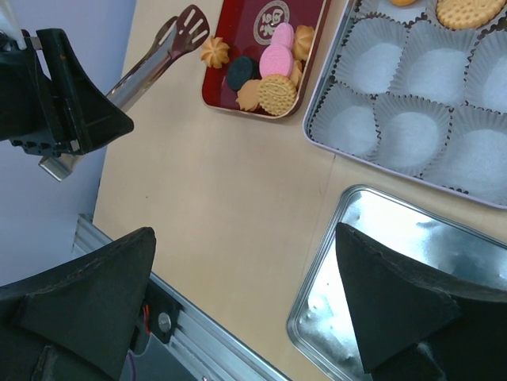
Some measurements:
the orange flower cookie at (214, 55) breadth (inches) = 1.4
closer: the orange flower cookie at (214, 55) or the pink cookie at (277, 59) = pink cookie
Euclidean the red tray at (247, 21)–the pink cookie at (277, 59) (inches) = 4.6
